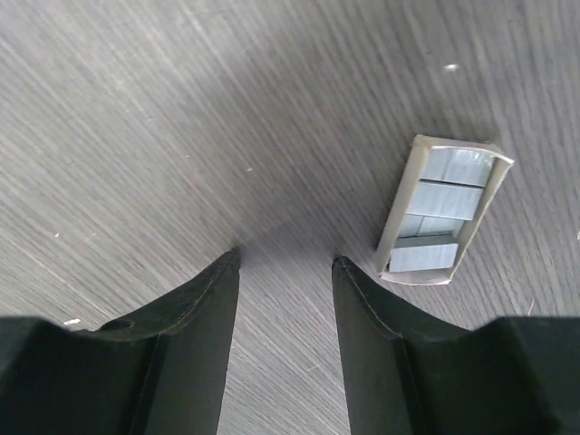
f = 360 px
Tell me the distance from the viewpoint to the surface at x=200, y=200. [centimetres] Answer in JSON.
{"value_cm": 13.4}

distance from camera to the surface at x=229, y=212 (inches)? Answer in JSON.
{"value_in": 5.4}

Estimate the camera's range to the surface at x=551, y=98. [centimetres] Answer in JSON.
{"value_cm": 11.5}

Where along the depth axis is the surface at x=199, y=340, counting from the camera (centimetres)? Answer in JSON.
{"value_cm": 8.6}

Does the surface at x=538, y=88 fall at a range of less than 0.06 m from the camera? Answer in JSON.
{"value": false}

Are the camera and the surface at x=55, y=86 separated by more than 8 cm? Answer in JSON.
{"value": true}

